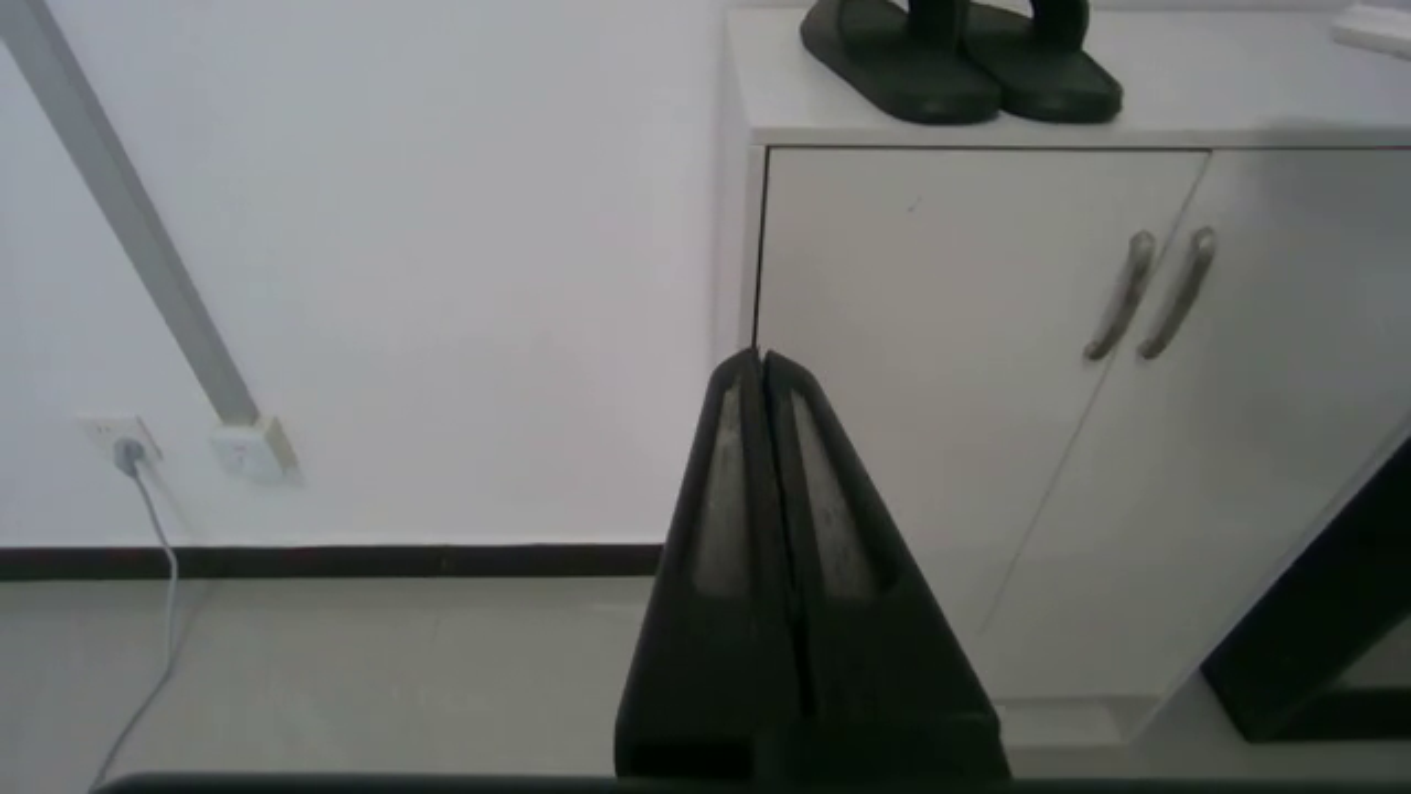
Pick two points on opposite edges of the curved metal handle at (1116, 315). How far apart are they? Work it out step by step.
Real size ≈ 7.8 cm
Edge pixels: (1097, 361), (1150, 235)
Size in the image = √((1150 − 1097)² + (361 − 235)²) = 137 px
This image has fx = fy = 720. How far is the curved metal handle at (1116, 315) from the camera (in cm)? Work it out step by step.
Depth = focal length × real size ÷ size in the image = 720 × 7.8 ÷ 137 = 41.0 cm
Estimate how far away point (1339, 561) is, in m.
0.680
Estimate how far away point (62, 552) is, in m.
0.877
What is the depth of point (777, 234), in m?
0.359
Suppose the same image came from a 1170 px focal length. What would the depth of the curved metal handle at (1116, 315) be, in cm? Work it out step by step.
Depth = focal length × real size ÷ size in the image = 1170 × 7.8 ÷ 137 = 66.6 cm
